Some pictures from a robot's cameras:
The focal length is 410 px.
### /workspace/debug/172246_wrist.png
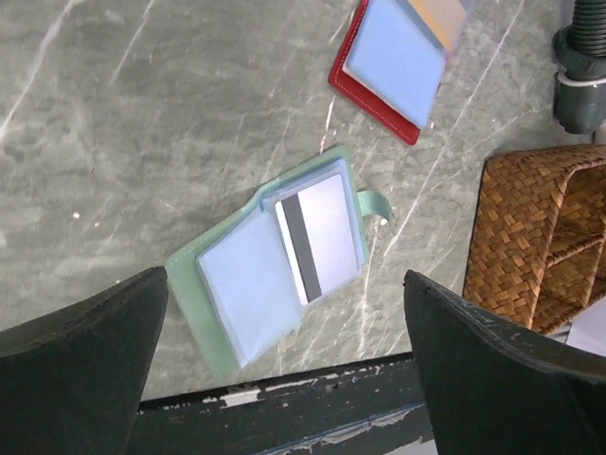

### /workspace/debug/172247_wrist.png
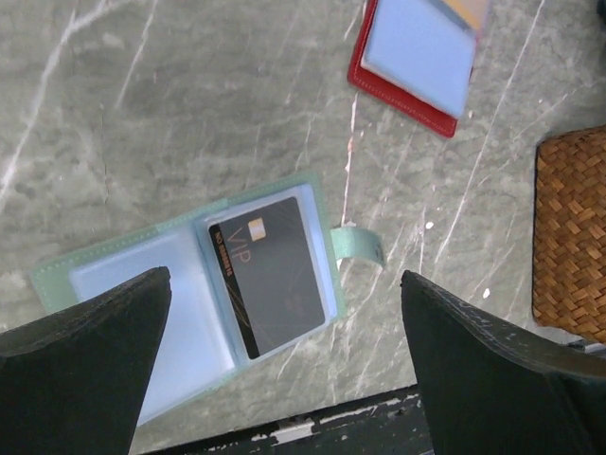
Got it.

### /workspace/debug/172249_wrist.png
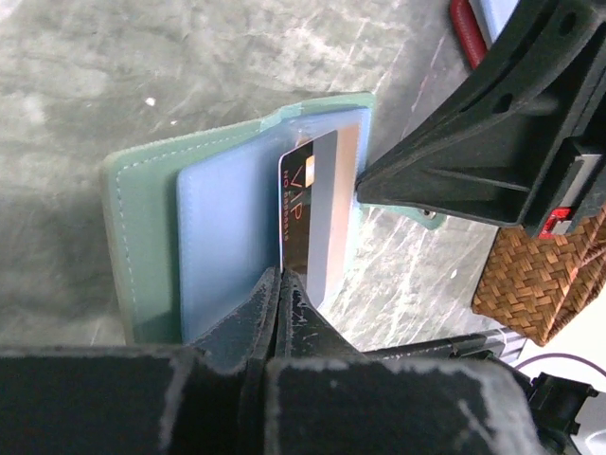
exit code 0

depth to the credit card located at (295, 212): 14.1cm
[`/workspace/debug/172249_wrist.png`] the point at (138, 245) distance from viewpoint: 9.7cm
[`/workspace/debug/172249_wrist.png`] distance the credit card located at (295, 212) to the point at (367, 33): 10.6cm
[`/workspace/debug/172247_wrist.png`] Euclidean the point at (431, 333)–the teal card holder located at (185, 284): 14.3cm
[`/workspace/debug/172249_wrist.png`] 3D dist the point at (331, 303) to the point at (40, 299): 16.6cm
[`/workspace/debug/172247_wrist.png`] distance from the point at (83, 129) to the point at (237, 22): 9.7cm
